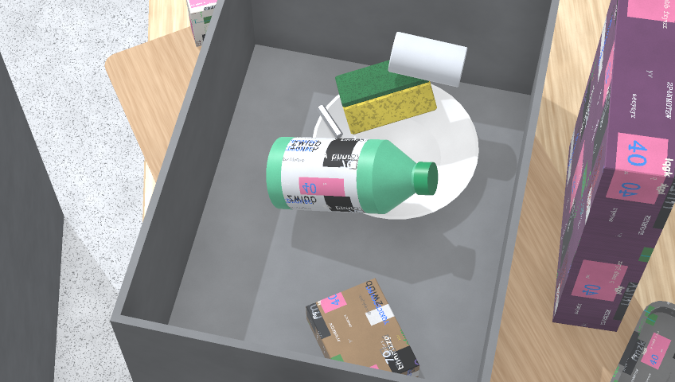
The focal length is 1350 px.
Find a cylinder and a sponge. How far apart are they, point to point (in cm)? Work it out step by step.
Cylinder: pixel (427, 59), depth ≈ 123.2 cm
Sponge: pixel (382, 97), depth ≈ 126.8 cm
Offset in the image plane ≈ 5.2 cm
Depth offset = 126.8 - 123.2 = 3.6 cm
Total distance = √(offset in the image plane² + depth offset²) = √(5.2² + 3.6²) = 6.3 cm
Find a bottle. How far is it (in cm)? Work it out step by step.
Position in the image: (345, 175)
Edge pixels: (266, 172), (437, 178)
Apparent size = √((437 - 266)² + (178 - 172)²) = 171 px
Physical size ≈ 15.6 cm
Depth = focal length · physical size / apparent size = 1350 · 15.6 / 171 = 123.2 cm
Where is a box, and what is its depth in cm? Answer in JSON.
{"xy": [361, 330], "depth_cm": 120.2}
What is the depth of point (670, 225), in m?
1.290
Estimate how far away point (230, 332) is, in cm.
123.4
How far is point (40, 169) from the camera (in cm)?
208.5
